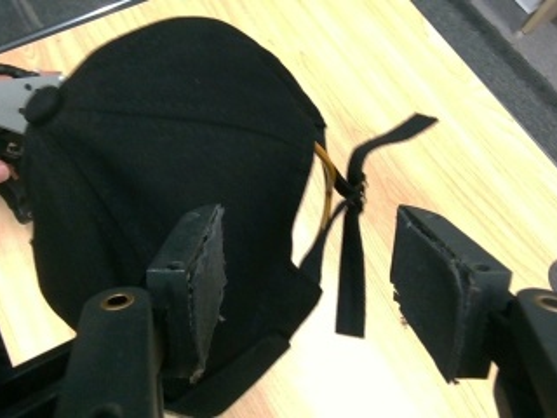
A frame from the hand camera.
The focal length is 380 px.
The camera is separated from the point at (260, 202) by 0.148 meters.
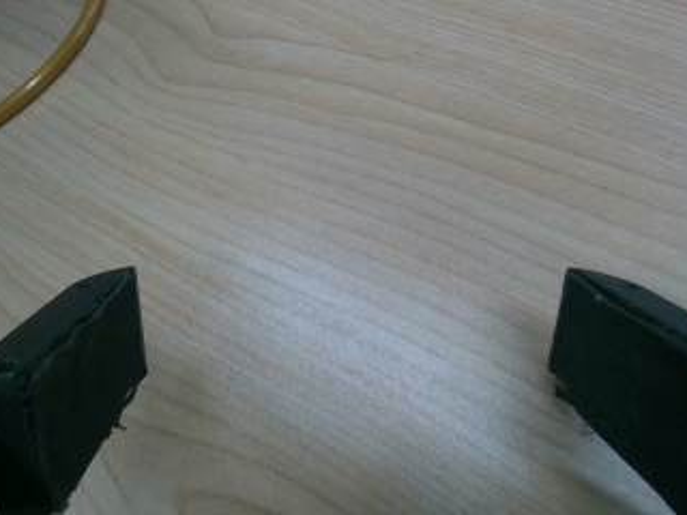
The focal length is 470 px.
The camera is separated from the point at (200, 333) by 0.114 meters.
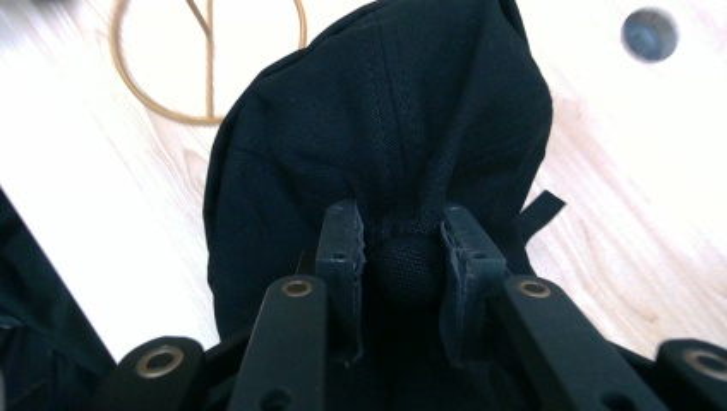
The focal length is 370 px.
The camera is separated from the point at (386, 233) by 0.108 meters.
